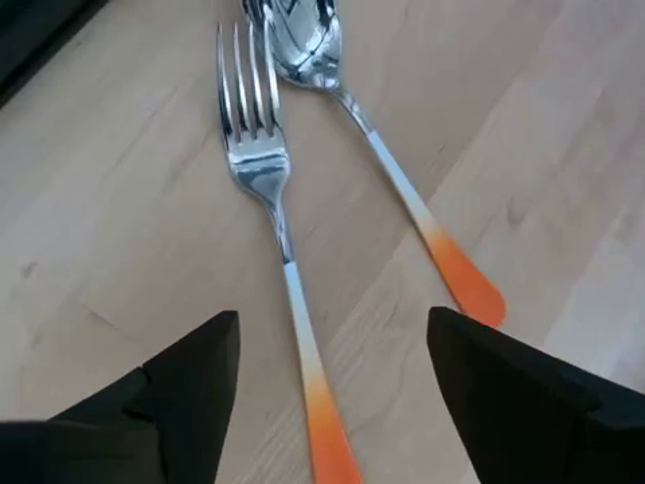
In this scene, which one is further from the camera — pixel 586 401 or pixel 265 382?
pixel 265 382

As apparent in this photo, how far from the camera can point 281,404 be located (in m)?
0.175

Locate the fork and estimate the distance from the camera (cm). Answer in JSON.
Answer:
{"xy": [266, 176], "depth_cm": 17.4}

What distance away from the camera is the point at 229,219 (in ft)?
0.565

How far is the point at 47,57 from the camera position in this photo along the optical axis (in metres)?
0.151

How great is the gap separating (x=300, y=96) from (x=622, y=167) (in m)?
0.179

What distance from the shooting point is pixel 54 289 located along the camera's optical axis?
5.90 inches

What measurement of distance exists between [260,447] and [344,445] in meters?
0.036

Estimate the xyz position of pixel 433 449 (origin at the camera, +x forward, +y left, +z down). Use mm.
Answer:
(197, -49, 93)

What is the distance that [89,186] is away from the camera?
15.5cm

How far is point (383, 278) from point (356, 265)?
0.014 meters

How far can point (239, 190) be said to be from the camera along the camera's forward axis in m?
0.174

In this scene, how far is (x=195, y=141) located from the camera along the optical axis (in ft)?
0.554

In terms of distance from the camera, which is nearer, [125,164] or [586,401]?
[586,401]

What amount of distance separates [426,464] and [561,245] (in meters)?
0.125

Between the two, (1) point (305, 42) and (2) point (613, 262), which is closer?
(1) point (305, 42)

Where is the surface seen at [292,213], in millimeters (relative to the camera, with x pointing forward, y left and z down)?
(181, 13, -12)

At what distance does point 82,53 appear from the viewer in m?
0.157
